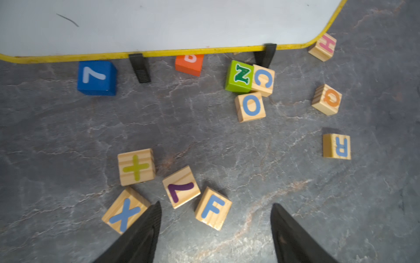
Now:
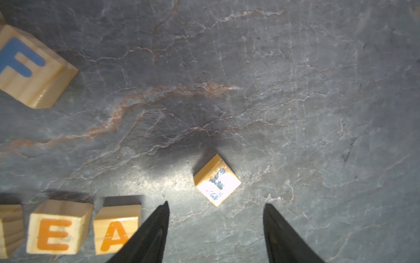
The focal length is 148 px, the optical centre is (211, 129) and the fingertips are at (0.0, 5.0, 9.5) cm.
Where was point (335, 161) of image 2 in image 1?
[395, 212]
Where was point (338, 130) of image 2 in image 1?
[386, 187]
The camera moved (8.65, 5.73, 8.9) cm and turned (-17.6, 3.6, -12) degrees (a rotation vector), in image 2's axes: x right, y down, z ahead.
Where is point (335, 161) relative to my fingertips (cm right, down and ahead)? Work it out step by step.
In image 1: (395, 212)
Lens distortion: small, but non-square pixels can throw off triangulation
Depth ≈ 17.3 cm
Right of the camera ≈ 14.5 cm
Down from the camera ≈ 3.5 cm
Offset = (right, down, depth) - fingertips = (14.5, 3.5, 17.3) - (0.0, 5.0, 9.5) = (14.5, -1.5, 7.8) cm
Is that point where the fingertips would close? no
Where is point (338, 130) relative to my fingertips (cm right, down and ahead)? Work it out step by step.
In image 1: (386, 187)
Lens distortion: small, but non-square pixels can throw off triangulation
Depth ≈ 16.5 cm
Right of the camera = (x - centre x) · depth / focal length = (338 - 211) · 16.5 / 148 = 14.2 cm
Down from the camera = (y - centre y) · depth / focal length = (130 - 129) · 16.5 / 148 = 0.1 cm
Offset = (right, down, depth) - fingertips = (14.2, 0.1, 16.5) - (0.0, 5.0, 9.5) = (14.2, -4.9, 7.0) cm
Is that point where the fingertips would close? no
